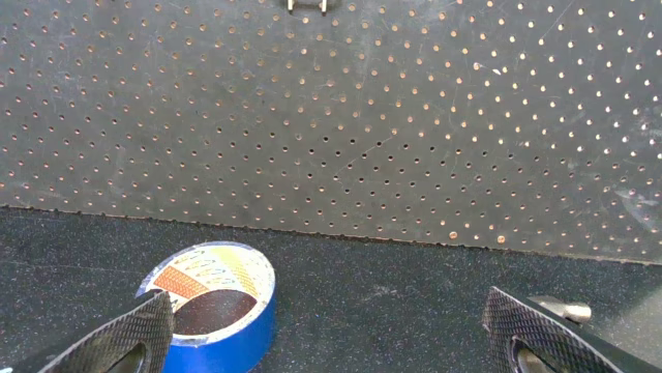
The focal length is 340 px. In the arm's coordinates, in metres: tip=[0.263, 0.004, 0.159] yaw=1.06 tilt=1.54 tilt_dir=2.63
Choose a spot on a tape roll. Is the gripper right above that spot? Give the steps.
Tape roll: at (217, 278)
Where the gripper would land: below the picture
Error right in the picture: about -0.085 m
Error up in the picture: about 0.133 m
Picture right, in the arm's axes = (cos(yaw), sin(yaw)) = (cos(1.06), sin(1.06)) = (0.489, 0.872)
Picture up, in the arm's axes = (-sin(yaw), cos(yaw)) = (-0.872, 0.489)
Move = error right * picture right + error up * picture up = -0.085 * (0.489, 0.872) + 0.133 * (-0.872, 0.489) = (-0.158, -0.009) m
Target = tip + move = (0.263, 0.004) + (-0.158, -0.009) = (0.105, -0.005) m
Length of the move = sqrt((-0.158)^2 + (-0.009)^2) = 0.158 m
Lined up (within 0.02 m)? 0.158 >= 0.02, so no
